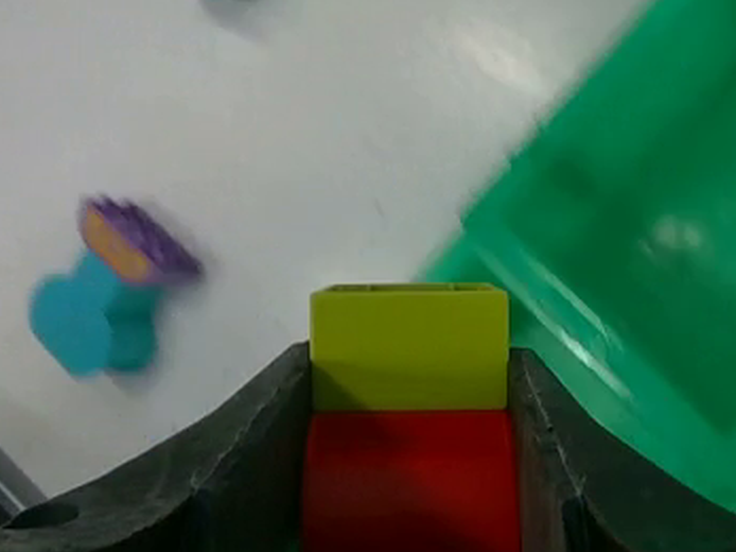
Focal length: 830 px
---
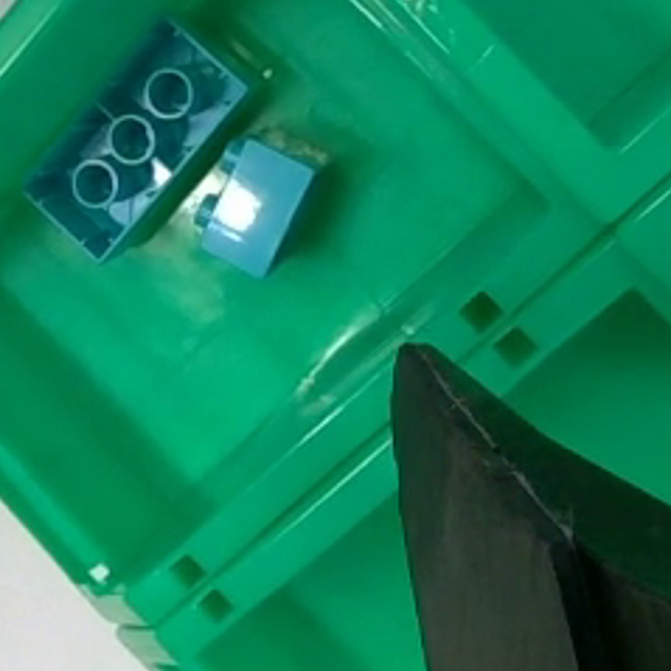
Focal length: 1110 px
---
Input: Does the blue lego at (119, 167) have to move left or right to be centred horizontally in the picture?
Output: Right
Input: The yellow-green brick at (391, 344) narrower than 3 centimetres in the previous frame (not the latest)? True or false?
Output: True
